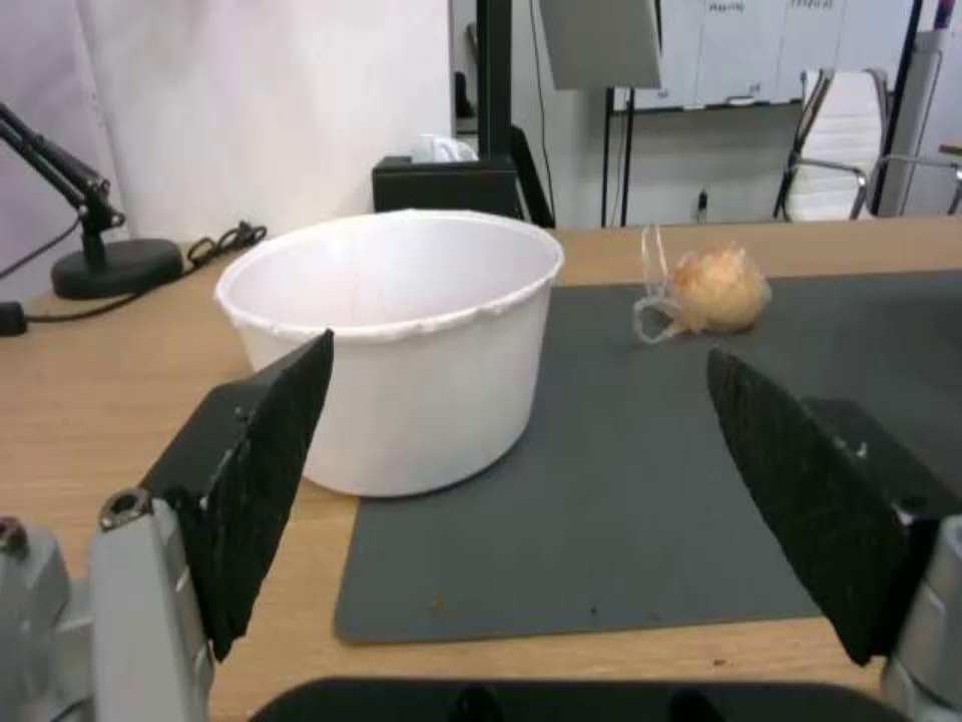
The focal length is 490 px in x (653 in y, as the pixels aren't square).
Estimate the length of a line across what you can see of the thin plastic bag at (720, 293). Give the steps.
Physical size ≈ 13.3 cm
Edges: (643, 284), (768, 299)
Size in pixels = √((768 − 643)² + (299 − 284)²) = 126 px
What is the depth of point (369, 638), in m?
0.222
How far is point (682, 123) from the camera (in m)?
2.958
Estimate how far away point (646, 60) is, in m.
1.690
